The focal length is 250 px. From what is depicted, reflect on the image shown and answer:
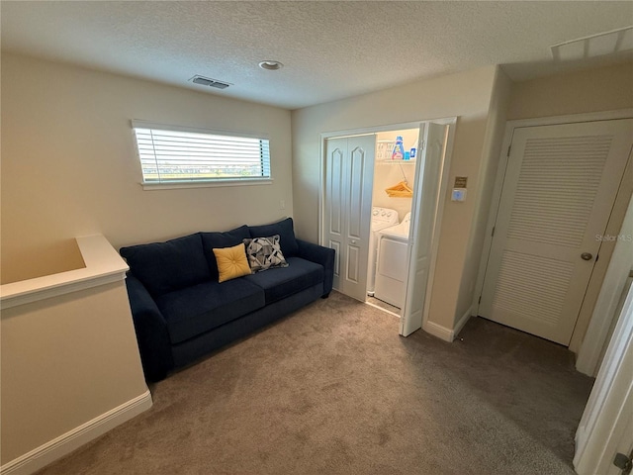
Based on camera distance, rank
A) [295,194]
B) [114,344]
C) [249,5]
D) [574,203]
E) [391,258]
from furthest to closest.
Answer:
1. [295,194]
2. [391,258]
3. [574,203]
4. [114,344]
5. [249,5]

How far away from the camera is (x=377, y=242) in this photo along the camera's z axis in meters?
3.05

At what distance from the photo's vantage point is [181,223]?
270cm

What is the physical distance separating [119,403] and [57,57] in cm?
239

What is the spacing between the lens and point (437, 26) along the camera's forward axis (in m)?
1.36

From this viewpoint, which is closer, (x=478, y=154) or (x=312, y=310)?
(x=478, y=154)

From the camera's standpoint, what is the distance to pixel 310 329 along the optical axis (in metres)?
2.59

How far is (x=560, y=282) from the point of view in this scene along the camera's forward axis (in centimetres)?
231

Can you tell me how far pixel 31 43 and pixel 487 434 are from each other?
146 inches

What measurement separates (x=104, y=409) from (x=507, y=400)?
2.68m

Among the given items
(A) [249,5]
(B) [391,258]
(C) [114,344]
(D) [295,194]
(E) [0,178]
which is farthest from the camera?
(D) [295,194]

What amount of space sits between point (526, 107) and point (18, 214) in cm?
420

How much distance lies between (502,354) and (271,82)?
3193mm

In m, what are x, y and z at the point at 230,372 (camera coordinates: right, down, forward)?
(-0.69, 1.09, 2.04)

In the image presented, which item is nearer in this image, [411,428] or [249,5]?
[249,5]

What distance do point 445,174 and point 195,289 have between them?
249cm

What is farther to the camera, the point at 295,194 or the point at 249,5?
the point at 295,194

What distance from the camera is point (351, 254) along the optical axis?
10.4 feet

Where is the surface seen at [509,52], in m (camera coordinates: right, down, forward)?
(1.27, -1.21, 1.66)

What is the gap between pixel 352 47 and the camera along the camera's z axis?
160cm

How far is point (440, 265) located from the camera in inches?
93.9

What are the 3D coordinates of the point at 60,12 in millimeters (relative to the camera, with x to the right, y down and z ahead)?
(-1272, -1119, 1259)

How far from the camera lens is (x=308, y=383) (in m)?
1.94
